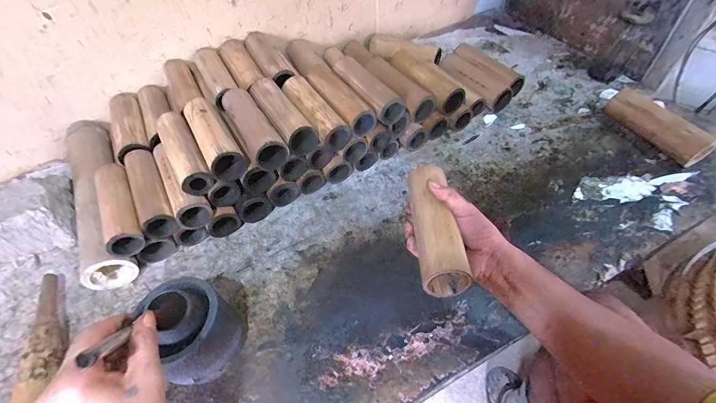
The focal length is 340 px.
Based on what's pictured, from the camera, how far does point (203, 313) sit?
40.9 cm

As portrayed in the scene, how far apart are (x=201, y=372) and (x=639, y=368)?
0.48 meters

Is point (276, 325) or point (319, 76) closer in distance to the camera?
point (276, 325)

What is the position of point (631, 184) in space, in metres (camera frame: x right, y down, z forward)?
(0.478, -0.030, 0.599)

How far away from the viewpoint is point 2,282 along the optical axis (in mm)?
572

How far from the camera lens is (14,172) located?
716mm

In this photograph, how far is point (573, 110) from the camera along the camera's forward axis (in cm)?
72.4

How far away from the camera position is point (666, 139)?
2.039 ft

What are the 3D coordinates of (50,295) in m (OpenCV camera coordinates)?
(-0.478, 0.146, 0.532)

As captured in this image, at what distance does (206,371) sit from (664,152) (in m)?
0.82

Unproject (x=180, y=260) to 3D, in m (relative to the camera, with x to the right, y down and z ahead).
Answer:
(-0.295, 0.099, 0.571)

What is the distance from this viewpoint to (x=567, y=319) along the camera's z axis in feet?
1.21

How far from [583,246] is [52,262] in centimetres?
87.5

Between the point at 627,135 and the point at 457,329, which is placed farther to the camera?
the point at 627,135

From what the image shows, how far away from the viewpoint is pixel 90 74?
2.178 ft

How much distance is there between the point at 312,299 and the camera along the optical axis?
511 mm

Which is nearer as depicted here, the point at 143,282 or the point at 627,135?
the point at 143,282

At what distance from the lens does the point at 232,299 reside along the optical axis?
51.5 centimetres

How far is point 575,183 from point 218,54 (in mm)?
738

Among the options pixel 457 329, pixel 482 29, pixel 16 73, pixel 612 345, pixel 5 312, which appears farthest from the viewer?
pixel 482 29

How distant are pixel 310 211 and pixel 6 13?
58.8 centimetres

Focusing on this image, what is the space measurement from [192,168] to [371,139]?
0.30 metres

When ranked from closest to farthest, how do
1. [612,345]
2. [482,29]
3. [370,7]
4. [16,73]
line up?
[612,345] → [16,73] → [370,7] → [482,29]
